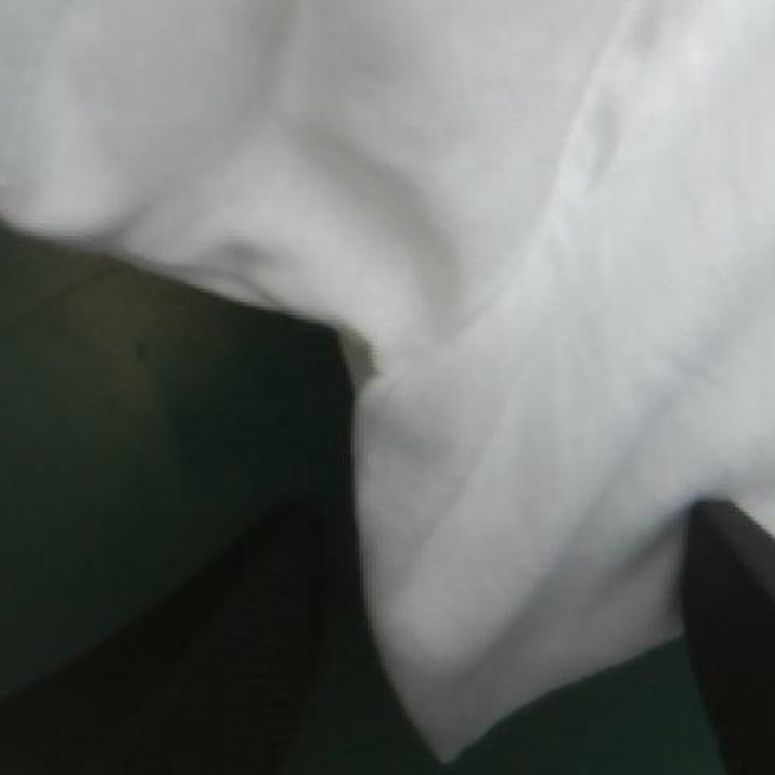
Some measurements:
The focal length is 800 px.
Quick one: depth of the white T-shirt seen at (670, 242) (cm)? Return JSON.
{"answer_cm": 10.5}
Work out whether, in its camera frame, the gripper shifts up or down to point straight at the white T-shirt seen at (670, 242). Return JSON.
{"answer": "up"}
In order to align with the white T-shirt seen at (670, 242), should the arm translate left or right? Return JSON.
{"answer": "right"}
